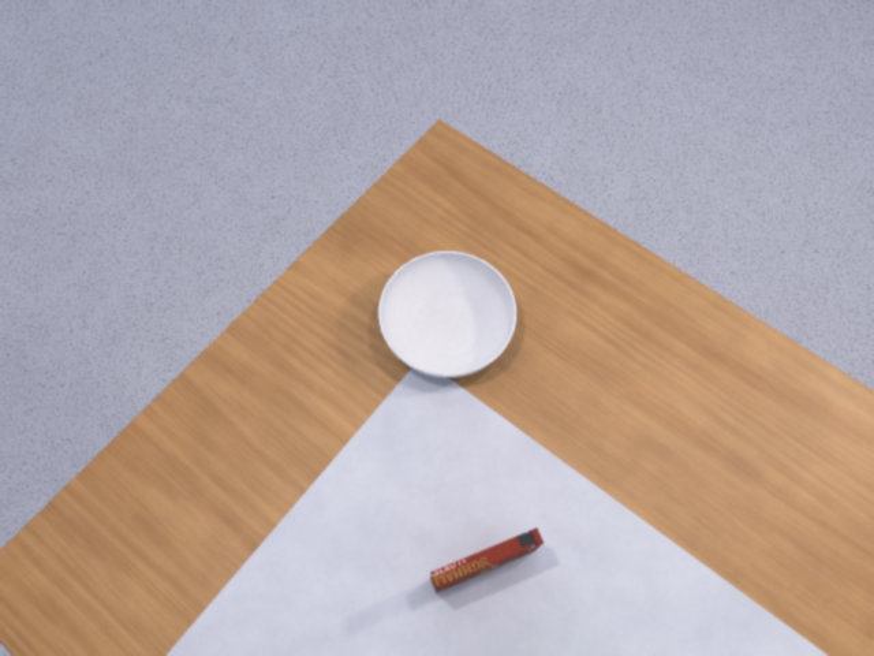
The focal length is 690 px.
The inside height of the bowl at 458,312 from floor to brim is 3 cm.
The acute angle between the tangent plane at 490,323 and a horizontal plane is 26 deg.
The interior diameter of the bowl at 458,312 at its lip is 12 cm.
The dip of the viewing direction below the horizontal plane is 65 deg.
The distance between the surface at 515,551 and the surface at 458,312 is 24 cm.
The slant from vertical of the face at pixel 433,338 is 90 deg.
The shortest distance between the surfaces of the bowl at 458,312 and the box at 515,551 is 14 cm.
